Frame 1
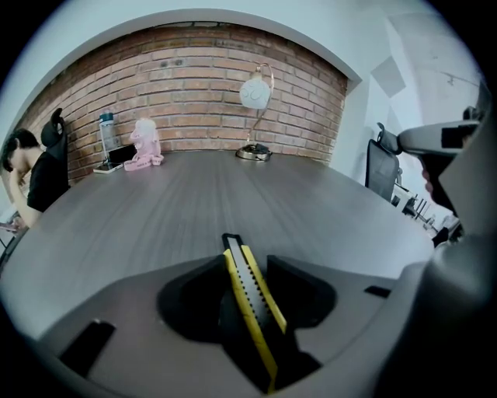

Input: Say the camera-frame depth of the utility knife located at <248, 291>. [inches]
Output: 3.2 inches
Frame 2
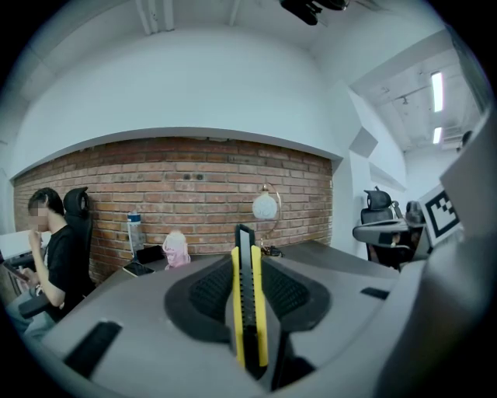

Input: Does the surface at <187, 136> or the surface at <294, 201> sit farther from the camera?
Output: The surface at <294, 201>
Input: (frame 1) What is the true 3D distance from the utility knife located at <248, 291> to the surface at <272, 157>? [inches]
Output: 22.1 inches
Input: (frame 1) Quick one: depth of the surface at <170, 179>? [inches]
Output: 9.8 inches
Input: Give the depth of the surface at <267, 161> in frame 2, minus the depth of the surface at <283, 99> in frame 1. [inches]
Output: 9.0 inches
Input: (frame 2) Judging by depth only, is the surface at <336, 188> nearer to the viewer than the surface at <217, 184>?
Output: No
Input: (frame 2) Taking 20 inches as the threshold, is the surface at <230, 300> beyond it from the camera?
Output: No
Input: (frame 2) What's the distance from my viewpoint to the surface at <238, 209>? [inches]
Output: 26.7 inches
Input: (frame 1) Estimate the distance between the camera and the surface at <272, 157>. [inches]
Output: 21.7 inches
